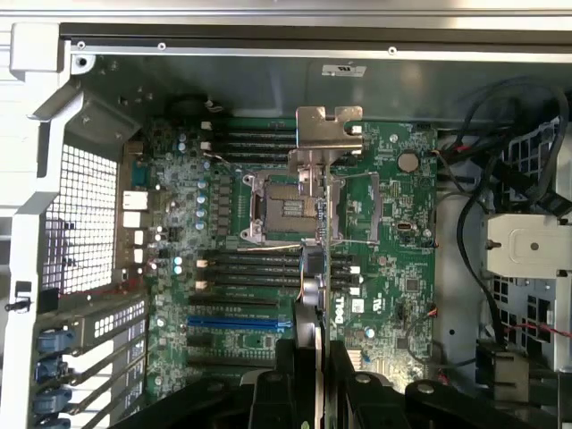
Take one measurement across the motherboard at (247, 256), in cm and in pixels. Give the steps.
Physical size ≈ 28.9 cm
Opposite edges: (146, 259), (434, 251)
Apparent size = √((434 − 146)² + (259 − 251)²) = 288 px
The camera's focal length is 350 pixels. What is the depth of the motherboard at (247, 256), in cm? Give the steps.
Distance from the camera = focal length × physical size / apparent size = 350 × 28.9 / 288 = 35.1 cm
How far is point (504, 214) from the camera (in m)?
0.27
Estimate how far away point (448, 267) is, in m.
0.35
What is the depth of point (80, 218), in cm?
26.6
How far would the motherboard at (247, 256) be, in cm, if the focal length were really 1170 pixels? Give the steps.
Distance from the camera = focal length × physical size / apparent size = 1170 × 28.9 / 288 = 117.4 cm
